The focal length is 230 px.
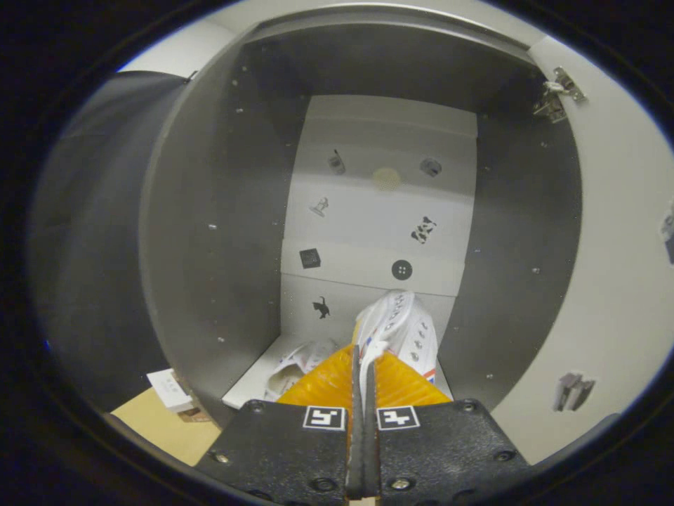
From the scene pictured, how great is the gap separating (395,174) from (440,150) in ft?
0.368

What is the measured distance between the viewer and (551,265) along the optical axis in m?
0.147

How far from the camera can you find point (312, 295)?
17.57 inches

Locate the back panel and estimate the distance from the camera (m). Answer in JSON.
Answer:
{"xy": [380, 204], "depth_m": 0.409}

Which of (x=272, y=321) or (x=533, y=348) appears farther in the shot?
(x=272, y=321)

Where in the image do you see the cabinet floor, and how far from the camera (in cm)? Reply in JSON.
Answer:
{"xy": [253, 376], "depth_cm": 31.3}

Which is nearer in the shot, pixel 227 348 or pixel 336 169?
pixel 227 348

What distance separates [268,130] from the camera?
0.953 ft

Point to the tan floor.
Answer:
(169, 429)

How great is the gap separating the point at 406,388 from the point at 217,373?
282mm

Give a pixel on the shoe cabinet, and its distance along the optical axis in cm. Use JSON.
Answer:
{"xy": [211, 232], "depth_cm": 23.4}

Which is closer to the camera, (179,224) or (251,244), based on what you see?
(179,224)

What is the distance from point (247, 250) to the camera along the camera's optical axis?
319 mm

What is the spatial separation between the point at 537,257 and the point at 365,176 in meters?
0.329

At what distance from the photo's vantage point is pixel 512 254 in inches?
8.98

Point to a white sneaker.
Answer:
(401, 327)

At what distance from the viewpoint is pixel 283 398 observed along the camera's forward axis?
0.084 metres

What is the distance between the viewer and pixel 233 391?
0.868ft

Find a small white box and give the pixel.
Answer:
(169,388)

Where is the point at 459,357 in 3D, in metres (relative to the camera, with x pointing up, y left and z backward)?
(-0.201, -0.203, -0.310)

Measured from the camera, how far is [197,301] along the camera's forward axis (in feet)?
0.720

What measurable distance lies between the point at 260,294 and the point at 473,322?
1.160ft

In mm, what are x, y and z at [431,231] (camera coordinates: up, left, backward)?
(47, -172, -396)
